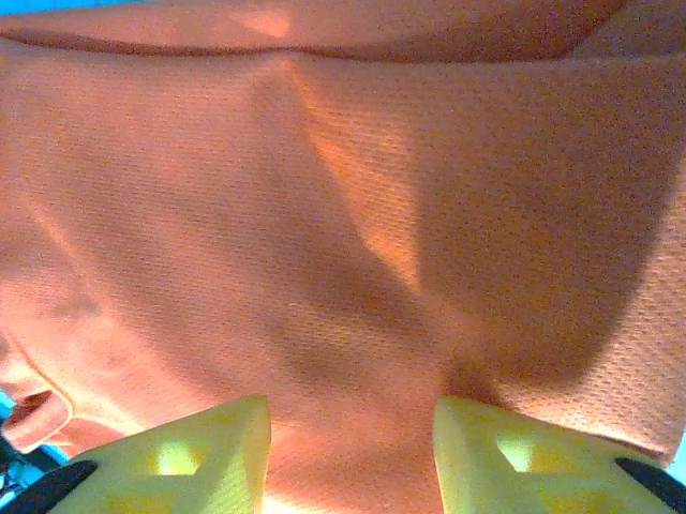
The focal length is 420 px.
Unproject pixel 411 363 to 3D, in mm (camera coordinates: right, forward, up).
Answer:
(15, 97, -24)

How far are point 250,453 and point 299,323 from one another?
3.3 centimetres

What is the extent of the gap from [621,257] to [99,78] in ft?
0.41

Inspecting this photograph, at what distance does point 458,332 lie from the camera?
0.09 metres

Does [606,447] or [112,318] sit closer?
[606,447]

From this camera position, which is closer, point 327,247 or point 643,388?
point 643,388

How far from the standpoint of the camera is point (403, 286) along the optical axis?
9.3 cm

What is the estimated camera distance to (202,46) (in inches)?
3.85

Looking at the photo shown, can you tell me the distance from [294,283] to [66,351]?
95 mm

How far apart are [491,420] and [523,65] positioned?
6.4 centimetres

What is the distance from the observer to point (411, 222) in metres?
0.09

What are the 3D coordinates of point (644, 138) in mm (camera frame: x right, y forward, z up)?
(50, 69, 20)

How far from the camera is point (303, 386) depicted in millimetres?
108

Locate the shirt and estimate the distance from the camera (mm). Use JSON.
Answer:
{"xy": [343, 214], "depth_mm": 93}

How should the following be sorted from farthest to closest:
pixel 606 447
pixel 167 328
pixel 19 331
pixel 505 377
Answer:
pixel 19 331
pixel 167 328
pixel 505 377
pixel 606 447

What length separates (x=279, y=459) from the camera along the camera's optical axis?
0.12m

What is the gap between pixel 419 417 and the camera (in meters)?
0.10

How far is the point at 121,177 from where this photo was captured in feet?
0.37
